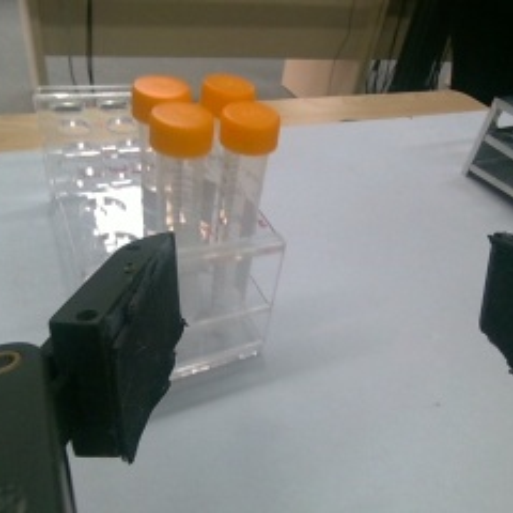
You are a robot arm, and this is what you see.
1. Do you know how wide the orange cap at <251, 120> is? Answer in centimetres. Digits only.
2.0
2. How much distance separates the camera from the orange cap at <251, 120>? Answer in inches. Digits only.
6.2
